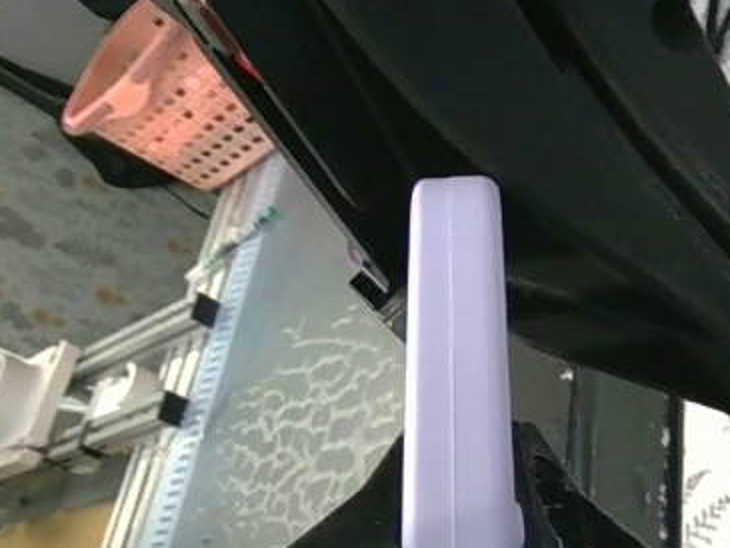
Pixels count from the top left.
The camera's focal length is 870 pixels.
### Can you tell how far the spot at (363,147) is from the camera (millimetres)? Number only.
139

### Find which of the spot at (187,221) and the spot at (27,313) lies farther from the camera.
spot at (187,221)

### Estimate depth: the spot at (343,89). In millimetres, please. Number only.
131

